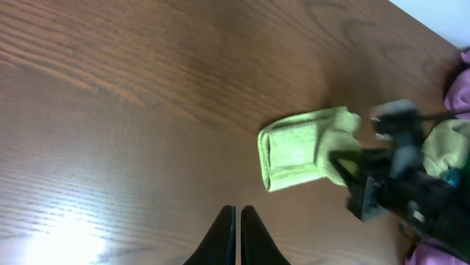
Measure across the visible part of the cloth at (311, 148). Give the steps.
Actual size ≈ 14.5 cm
Opposite edges: (259, 153), (359, 144)
Apparent size = √((359 - 259)² + (153 - 144)²) = 100 px
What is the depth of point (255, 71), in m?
0.377
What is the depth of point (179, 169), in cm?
33.4
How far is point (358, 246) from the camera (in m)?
0.463
